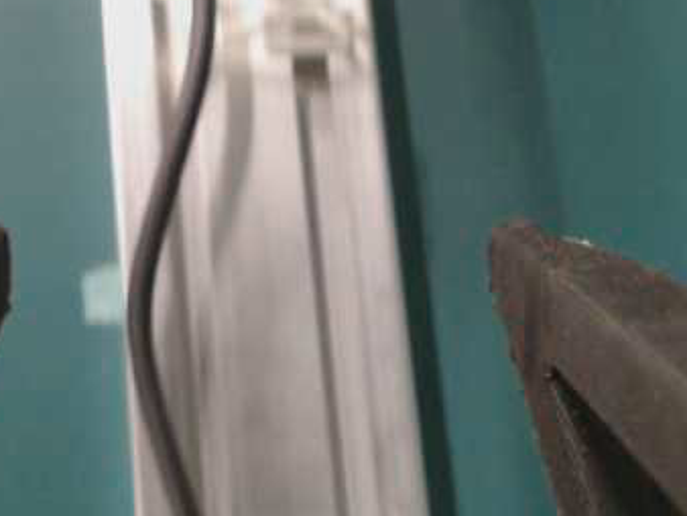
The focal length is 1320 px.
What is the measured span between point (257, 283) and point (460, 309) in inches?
2.15

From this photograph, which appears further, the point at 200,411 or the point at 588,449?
the point at 200,411

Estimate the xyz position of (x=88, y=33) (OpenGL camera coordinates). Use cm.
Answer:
(-6.2, 5.5, -31.9)

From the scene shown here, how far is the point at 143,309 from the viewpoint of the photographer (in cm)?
26.0

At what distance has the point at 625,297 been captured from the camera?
0.12m

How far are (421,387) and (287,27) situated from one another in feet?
0.29

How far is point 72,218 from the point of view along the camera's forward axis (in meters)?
0.31

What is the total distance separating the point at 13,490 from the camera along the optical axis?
0.968ft

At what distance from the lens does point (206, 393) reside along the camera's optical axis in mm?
278

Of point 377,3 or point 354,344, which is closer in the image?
point 354,344

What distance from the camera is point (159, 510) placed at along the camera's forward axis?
27.1 cm

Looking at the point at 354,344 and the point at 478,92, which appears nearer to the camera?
the point at 354,344

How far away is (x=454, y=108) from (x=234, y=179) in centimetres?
6.4

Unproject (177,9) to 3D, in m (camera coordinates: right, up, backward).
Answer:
(-0.038, 0.057, -0.298)

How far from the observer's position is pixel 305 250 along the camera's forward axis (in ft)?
0.94

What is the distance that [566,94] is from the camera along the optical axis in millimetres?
328

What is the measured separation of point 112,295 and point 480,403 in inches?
3.49
